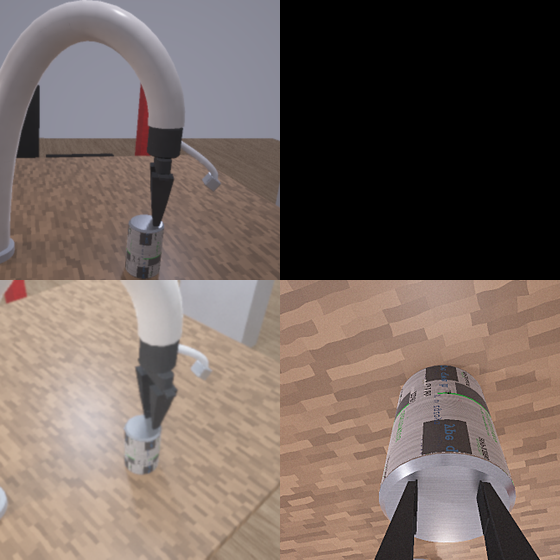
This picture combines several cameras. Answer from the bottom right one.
The range from the camera to the can seen at [444, 454] is 11.6 cm.
The nearer to the camera, of point [528, 500] and point [398, 453], is point [398, 453].
Measured from the camera, point [406, 340] is 19.3 cm away.
The Euclidean distance from point [461, 329] to the can seen at [444, 454] measures 11.1 cm.
Point [516, 355] and point [406, 340] are 8.7 cm apart.
The depth of point [318, 287] is 17.4 cm.
